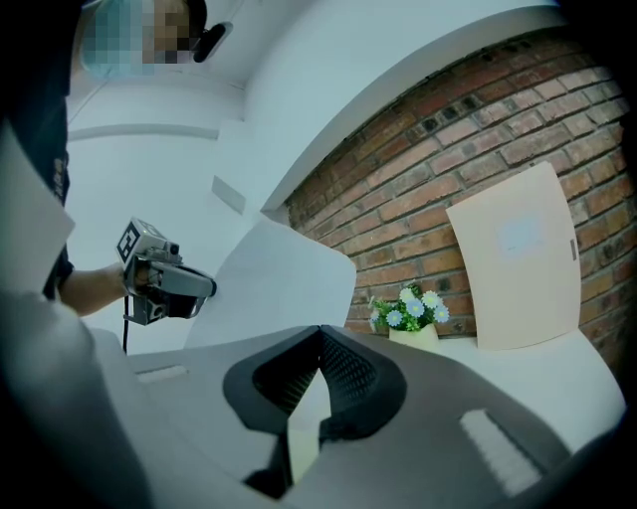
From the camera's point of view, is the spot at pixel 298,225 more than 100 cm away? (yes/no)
no
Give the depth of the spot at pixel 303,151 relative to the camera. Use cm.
43.8
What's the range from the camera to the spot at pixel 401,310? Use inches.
12.1
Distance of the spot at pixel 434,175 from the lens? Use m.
0.305
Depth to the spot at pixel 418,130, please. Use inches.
12.0
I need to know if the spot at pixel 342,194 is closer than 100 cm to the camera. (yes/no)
yes
